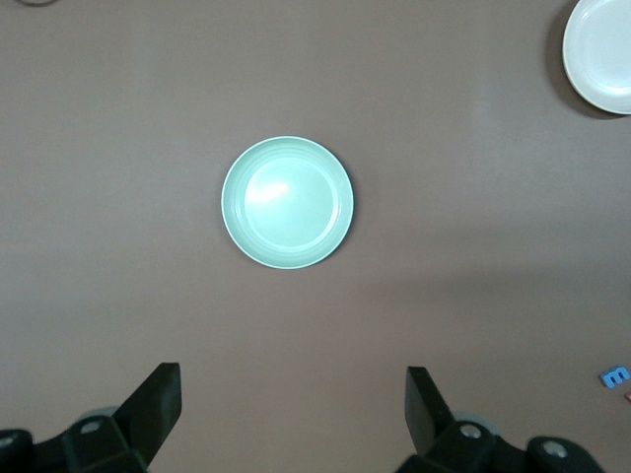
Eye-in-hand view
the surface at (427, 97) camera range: 580mm
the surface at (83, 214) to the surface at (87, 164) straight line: 81mm
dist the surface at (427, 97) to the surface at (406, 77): 43mm
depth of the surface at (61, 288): 630mm
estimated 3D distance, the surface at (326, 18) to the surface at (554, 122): 381mm
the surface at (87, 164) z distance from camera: 609mm
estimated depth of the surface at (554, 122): 576mm
